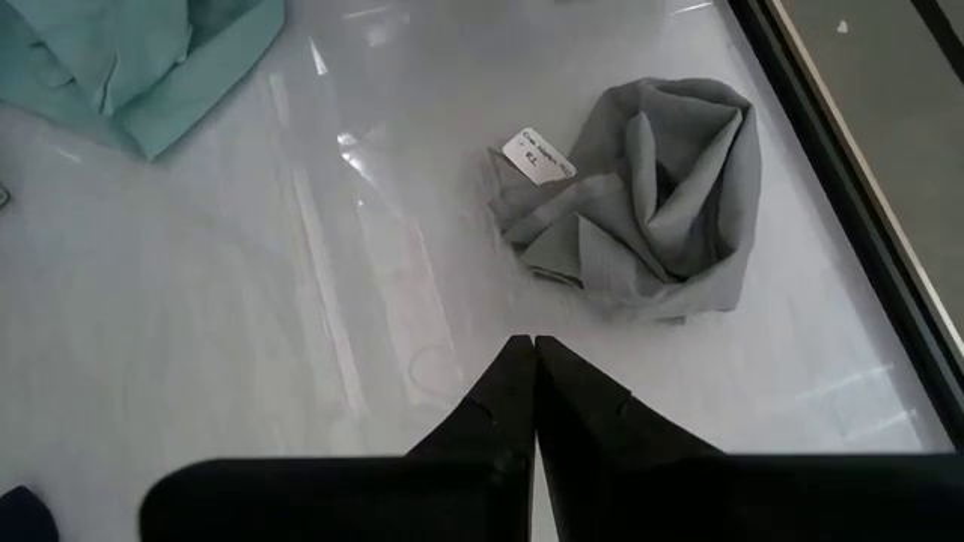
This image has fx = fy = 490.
Input: Which would less easily pass through a narrow gap, the grey cloth at [634, 231] or the small white tag at [530, 152]?
Output: the grey cloth
Input: If the wrist turned the camera away from the grey cloth at [634, 231], would it be turning right or left?
Output: left
